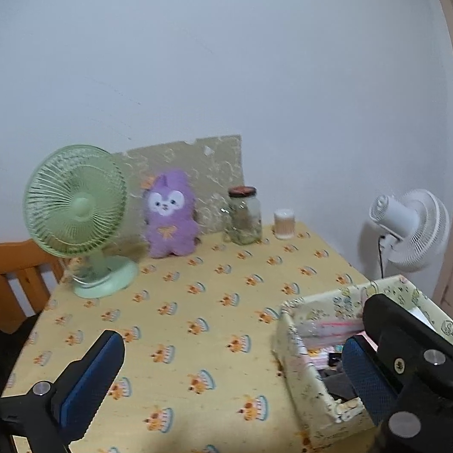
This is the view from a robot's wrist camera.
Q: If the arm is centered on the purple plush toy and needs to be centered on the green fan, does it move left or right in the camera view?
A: left
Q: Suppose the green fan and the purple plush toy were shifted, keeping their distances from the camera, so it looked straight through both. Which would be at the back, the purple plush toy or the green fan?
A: the purple plush toy
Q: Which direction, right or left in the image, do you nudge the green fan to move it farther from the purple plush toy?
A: left
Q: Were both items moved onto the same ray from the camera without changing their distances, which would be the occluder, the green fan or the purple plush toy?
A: the green fan
